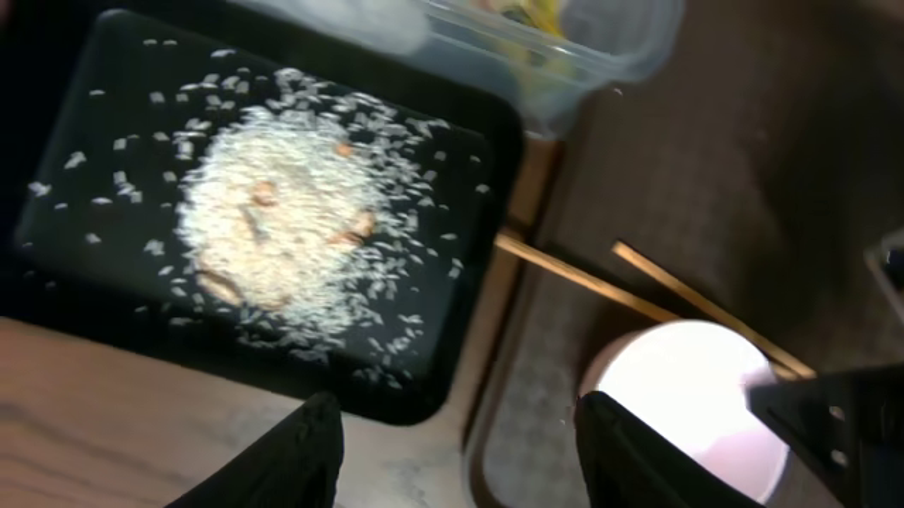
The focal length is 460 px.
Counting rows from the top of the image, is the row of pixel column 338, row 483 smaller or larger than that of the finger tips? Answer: larger
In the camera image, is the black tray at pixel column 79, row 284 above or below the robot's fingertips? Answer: above
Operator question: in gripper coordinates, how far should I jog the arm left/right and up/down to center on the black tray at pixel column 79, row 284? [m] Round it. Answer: left 0.21 m and down 0.06 m
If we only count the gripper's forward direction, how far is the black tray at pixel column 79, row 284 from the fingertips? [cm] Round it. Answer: 15 cm
